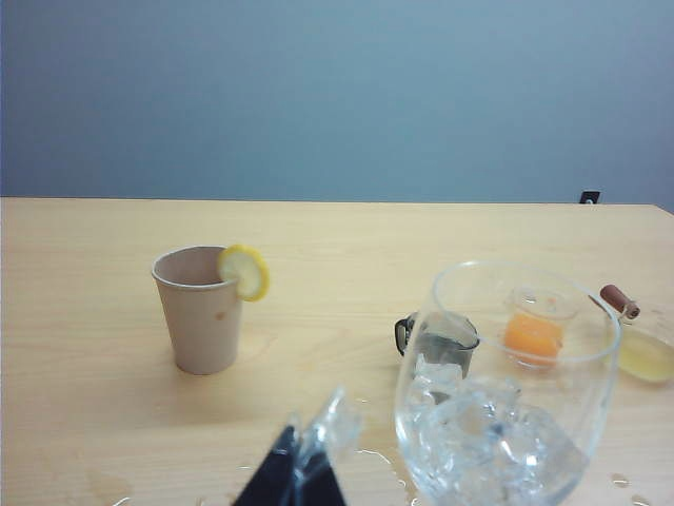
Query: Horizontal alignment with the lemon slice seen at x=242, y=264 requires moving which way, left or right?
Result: left
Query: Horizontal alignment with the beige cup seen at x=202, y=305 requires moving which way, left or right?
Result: left
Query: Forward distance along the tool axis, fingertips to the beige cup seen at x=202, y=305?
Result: 0.244 metres
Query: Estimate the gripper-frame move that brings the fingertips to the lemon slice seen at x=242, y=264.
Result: left by 0.075 metres, then down by 0.109 metres, then forward by 0.260 metres
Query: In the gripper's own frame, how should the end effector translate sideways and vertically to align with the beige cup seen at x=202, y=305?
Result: left by 0.106 metres, then down by 0.138 metres
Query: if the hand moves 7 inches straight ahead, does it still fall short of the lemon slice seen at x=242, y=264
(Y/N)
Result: Y
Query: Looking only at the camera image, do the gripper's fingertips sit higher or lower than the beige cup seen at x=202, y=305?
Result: lower
